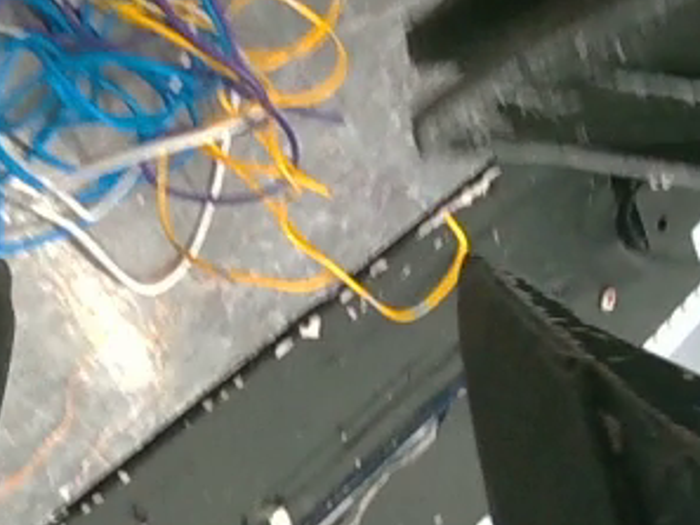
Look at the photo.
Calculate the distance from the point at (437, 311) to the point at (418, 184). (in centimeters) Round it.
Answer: 5 centimeters
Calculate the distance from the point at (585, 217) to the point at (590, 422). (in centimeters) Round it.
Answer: 28 centimeters
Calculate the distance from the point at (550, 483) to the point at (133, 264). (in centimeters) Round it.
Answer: 17 centimeters
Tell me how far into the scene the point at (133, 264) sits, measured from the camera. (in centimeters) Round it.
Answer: 26 centimeters
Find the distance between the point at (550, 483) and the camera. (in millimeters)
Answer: 111 millimeters
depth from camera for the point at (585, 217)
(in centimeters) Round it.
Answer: 37 centimeters
